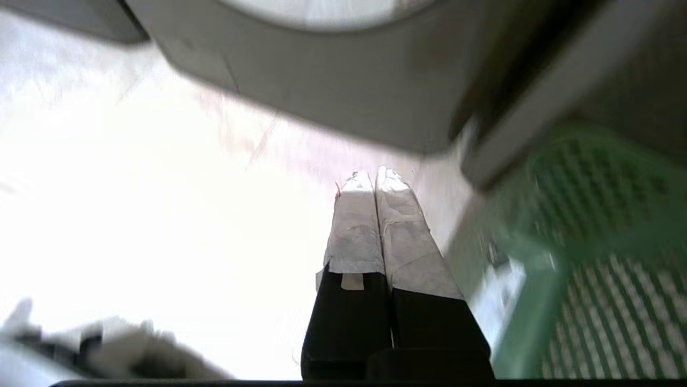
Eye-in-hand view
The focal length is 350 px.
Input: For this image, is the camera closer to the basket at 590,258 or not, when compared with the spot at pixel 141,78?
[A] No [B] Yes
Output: B
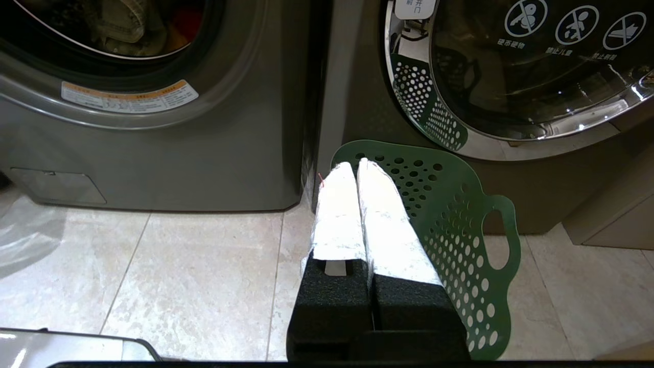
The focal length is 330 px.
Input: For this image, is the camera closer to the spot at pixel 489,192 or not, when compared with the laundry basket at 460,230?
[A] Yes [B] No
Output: B
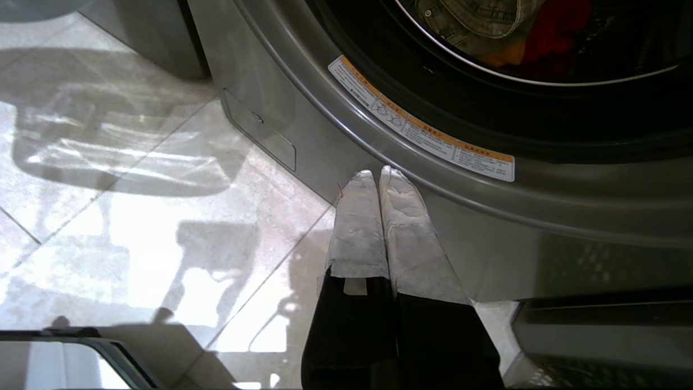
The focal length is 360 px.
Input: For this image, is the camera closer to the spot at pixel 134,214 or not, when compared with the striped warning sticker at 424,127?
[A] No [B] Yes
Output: A
